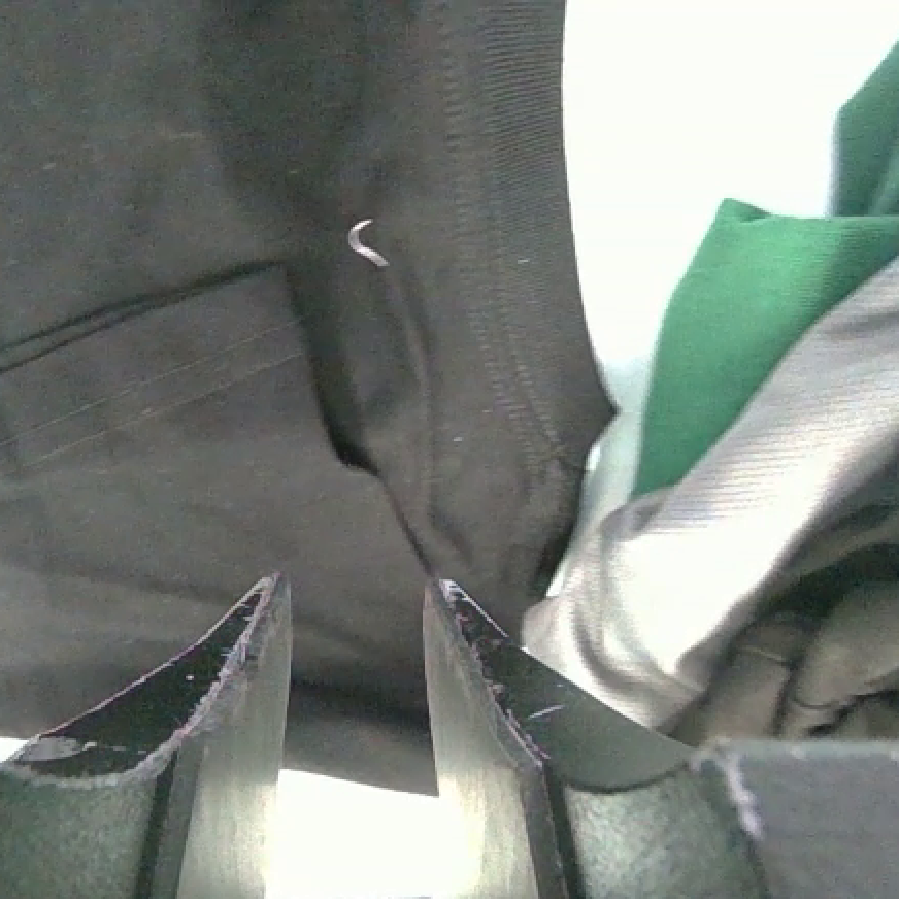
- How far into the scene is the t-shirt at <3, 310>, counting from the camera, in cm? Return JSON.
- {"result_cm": 18.7}
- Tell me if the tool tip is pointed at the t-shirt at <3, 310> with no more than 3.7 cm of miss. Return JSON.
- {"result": false}
